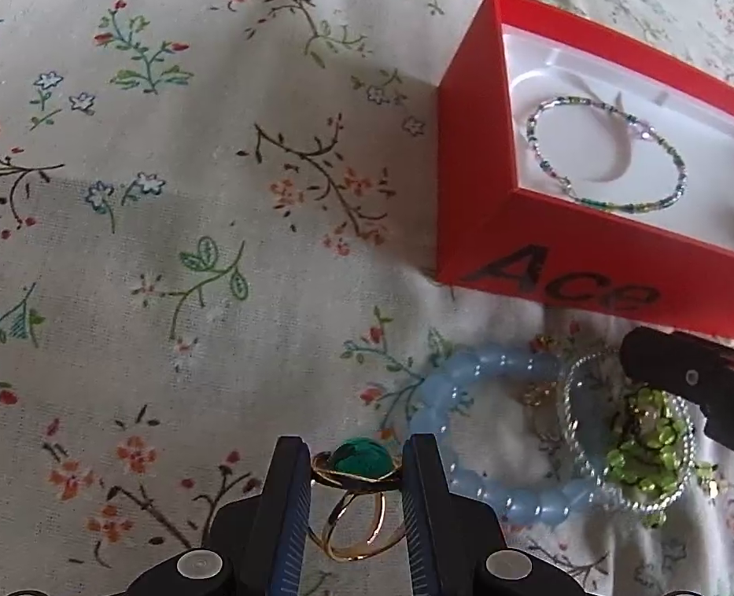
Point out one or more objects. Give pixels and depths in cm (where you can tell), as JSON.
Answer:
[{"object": "green stone", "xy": [362, 462], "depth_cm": 12.2}, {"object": "pale blue bead bracelet", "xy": [488, 443]}]

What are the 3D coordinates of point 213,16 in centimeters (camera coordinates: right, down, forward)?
(-6.0, -11.0, 20.3)

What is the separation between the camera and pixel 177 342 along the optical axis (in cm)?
15.6

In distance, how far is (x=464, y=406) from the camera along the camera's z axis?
0.18 metres

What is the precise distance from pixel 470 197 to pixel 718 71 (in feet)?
0.90

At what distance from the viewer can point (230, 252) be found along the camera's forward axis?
0.17 meters

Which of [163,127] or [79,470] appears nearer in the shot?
[79,470]

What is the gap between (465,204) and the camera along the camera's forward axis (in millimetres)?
176

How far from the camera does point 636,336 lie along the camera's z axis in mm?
191

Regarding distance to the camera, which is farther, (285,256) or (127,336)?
(285,256)

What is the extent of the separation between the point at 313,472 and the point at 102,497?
0.06 meters

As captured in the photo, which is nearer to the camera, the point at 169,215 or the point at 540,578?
the point at 540,578

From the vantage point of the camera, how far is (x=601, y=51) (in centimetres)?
20.1

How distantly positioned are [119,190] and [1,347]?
0.191 ft

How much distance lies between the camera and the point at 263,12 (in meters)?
0.21

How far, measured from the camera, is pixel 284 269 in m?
0.17

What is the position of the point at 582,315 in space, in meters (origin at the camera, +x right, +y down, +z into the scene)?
(0.080, 0.007, 0.205)

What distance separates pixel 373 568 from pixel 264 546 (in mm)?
79
